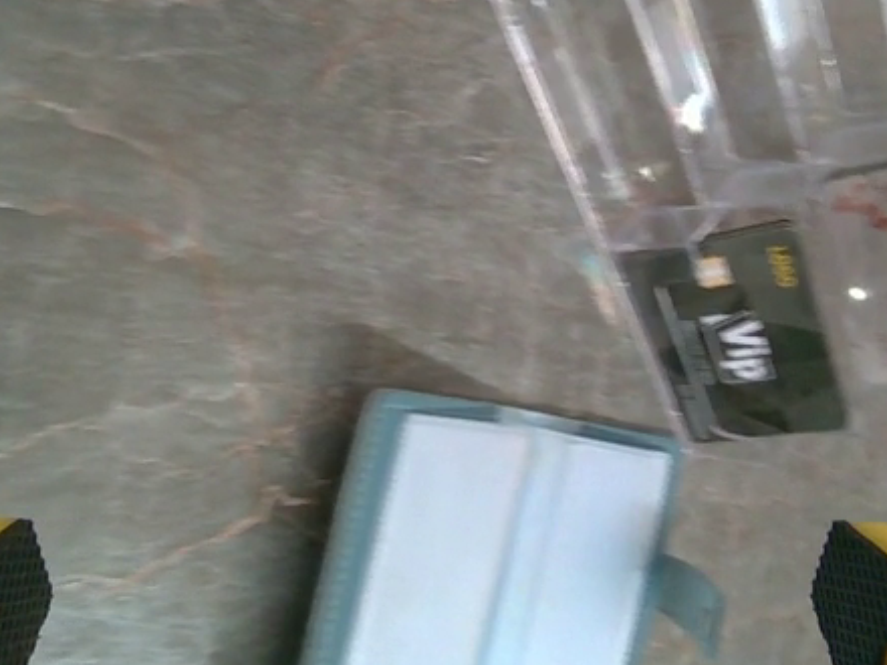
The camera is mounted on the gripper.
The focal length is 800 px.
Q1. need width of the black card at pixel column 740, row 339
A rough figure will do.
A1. 5cm.

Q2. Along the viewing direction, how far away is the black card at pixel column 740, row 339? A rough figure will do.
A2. 26cm.

